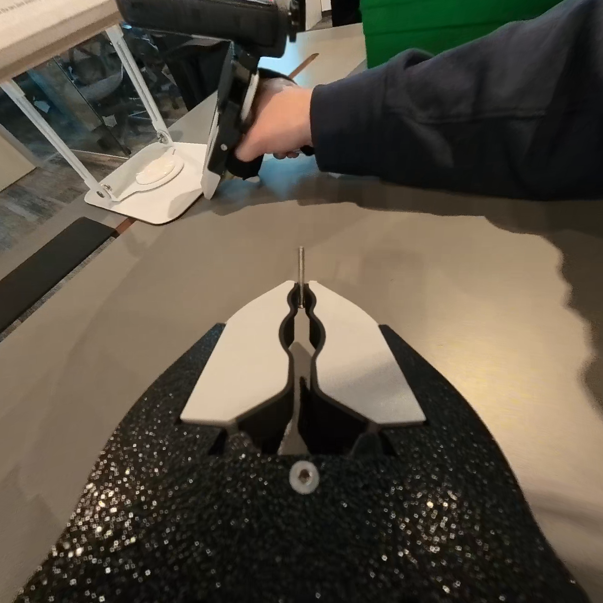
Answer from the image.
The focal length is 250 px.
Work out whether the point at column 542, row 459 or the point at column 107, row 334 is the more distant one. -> The point at column 107, row 334.
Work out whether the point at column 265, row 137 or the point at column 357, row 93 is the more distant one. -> The point at column 265, row 137.
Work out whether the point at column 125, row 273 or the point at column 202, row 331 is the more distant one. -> The point at column 125, row 273.
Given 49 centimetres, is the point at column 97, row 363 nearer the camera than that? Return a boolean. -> True
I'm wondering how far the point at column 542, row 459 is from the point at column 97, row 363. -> 31.2 centimetres.
